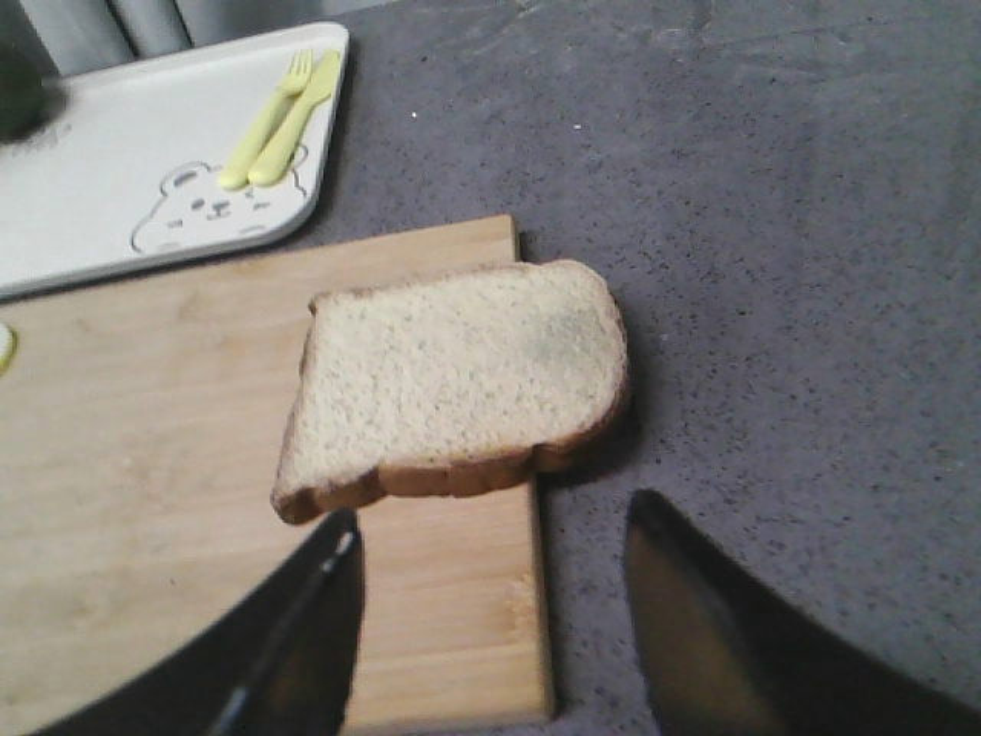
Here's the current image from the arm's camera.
Planning a pinch grasp on the top bread located at (457, 384): how wide is it? [centimeters] A rough figure will do. -> 14 cm
Give me the range from the camera to the top bread located at (457, 384). [centimeters] A rough figure will do. -> 30 cm
Looking at this photo, what's the depth of the tray located at (111, 190)? [centimeters] A rough figure will do. -> 53 cm
